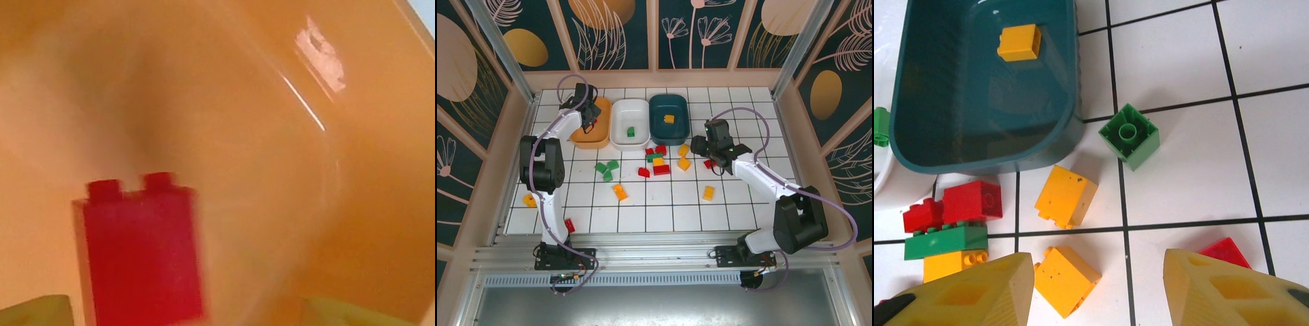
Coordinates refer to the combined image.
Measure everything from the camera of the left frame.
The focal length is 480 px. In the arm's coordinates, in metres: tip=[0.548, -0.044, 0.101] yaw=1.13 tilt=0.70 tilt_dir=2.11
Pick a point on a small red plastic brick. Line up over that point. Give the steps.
Small red plastic brick: at (141, 258)
Going straight down, the gripper lands at: (93, 269)
Gap right in the picture ≈ 0.017 m
Gap up in the picture ≈ 0.002 m
Picture right, in the arm's axes = (cos(yaw), sin(yaw)) = (cos(1.13), sin(1.13)) = (0.427, 0.904)
Picture up, in the arm's axes = (-sin(yaw), cos(yaw)) = (-0.904, 0.427)
Move = gap right × picture right + gap up × picture up = 0.017 × (0.427, 0.904) + 0.002 × (-0.904, 0.427) = (0.005, 0.016) m
Target = tip + move = (0.548, -0.044) + (0.005, 0.016) = (0.553, -0.028) m
Length of the move = √(0.005² + 0.016²) = 0.017 m
Already lined up (within 0.02 m)? 0.017 < 0.02, so yes
